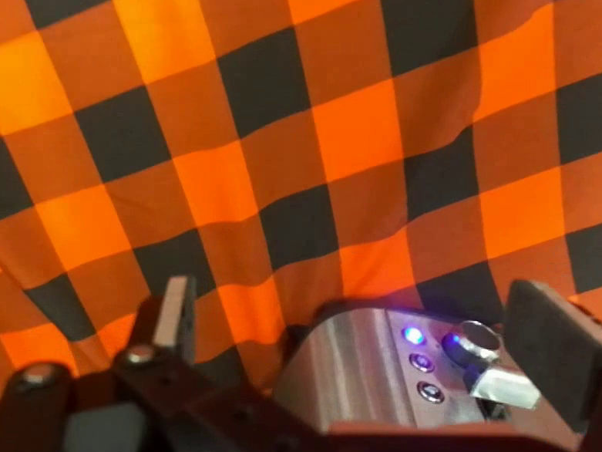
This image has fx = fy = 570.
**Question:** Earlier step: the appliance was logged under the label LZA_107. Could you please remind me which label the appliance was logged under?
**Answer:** It was LZA_107.

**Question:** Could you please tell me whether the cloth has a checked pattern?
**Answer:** Yes, it does.

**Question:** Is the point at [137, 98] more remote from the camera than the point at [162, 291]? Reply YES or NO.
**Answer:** NO

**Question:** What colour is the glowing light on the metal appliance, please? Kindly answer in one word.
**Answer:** Blue

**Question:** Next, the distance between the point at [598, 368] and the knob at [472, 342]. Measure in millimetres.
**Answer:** 148mm

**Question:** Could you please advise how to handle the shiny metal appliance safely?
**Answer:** Check it is cool before touching.

